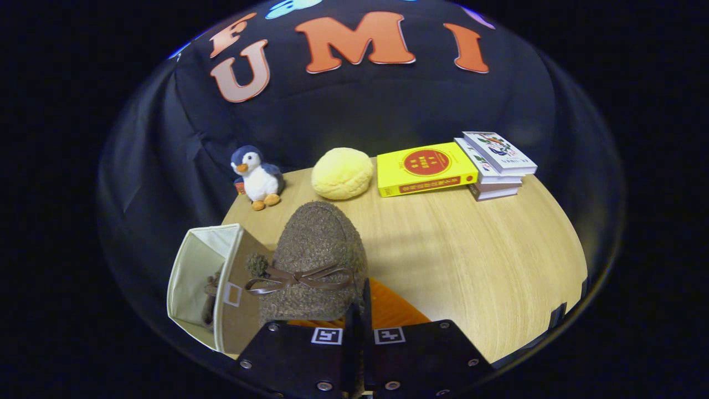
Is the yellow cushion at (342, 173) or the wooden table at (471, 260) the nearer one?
the wooden table
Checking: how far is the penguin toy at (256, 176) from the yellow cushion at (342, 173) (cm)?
28 cm
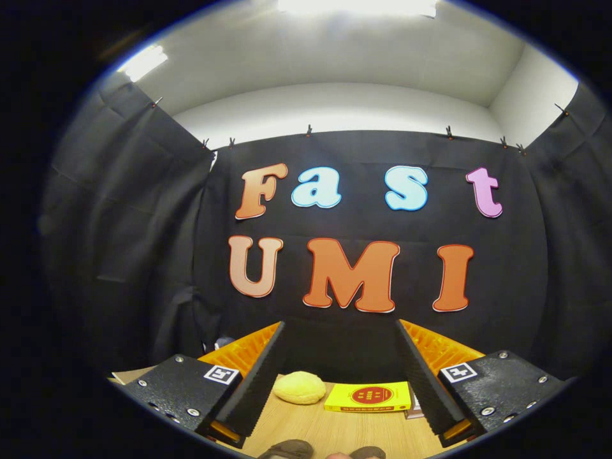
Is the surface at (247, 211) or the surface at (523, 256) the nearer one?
the surface at (523, 256)
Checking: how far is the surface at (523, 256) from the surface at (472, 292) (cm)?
36 cm
